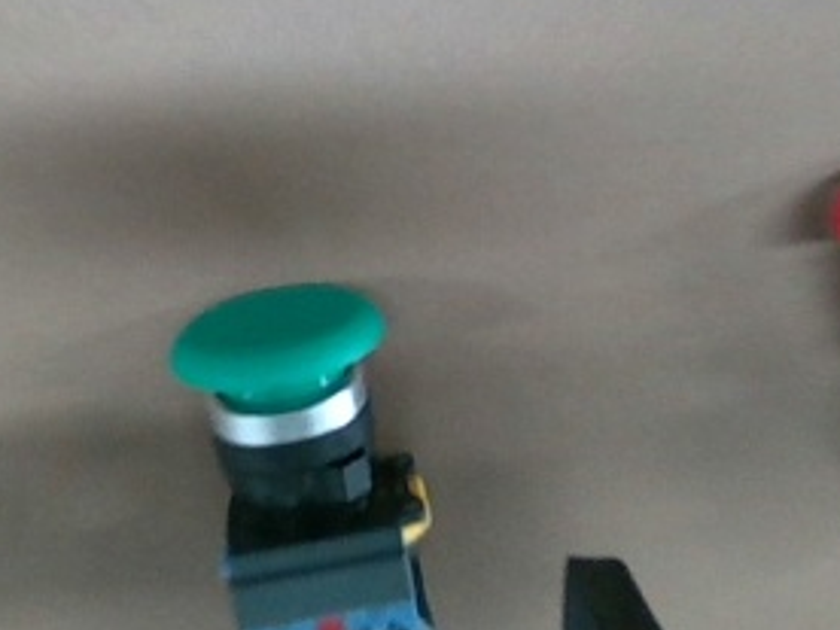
How long is the green-capped button seen at (272, 351) at its longest point? I need it in millimetres.
Answer: Approx. 39 millimetres
